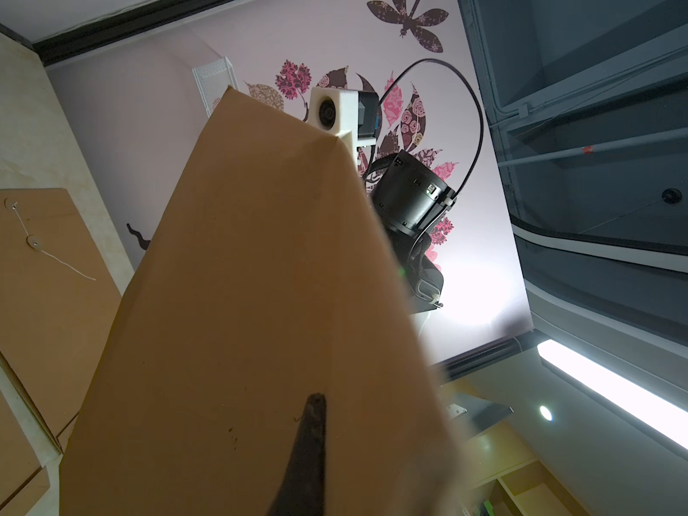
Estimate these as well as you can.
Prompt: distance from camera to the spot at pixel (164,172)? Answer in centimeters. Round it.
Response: 66 centimeters

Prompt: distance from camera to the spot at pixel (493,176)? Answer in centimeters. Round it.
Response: 79 centimeters

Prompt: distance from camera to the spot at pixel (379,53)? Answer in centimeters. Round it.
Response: 70 centimeters

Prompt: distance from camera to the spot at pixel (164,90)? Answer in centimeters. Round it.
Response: 63 centimeters

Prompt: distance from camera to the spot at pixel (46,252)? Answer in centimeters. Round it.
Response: 41 centimeters

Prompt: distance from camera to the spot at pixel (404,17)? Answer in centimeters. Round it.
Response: 69 centimeters

